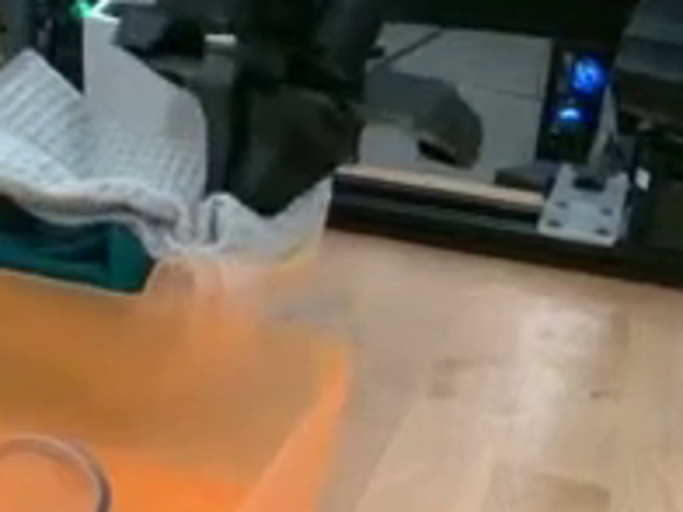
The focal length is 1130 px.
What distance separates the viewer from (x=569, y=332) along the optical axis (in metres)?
0.65

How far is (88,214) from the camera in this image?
18.63 inches

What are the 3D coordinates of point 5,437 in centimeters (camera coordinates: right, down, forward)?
(-14.1, 7.5, 45.7)

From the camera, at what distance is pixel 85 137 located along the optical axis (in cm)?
53.5

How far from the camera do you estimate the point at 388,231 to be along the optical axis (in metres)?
0.79

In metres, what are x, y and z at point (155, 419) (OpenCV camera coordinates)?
(-0.075, 0.066, 0.446)

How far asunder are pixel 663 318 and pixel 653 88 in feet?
0.44

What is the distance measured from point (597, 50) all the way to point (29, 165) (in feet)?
2.71

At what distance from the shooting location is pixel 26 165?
47.9cm

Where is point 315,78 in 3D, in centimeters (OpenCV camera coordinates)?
(-1.2, -7.4, 48.7)

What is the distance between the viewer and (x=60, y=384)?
0.45 meters

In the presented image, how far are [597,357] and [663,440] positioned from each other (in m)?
0.10

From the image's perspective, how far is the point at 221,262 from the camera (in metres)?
0.46

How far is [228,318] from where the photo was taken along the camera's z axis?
0.43m

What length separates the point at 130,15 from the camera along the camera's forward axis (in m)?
0.54
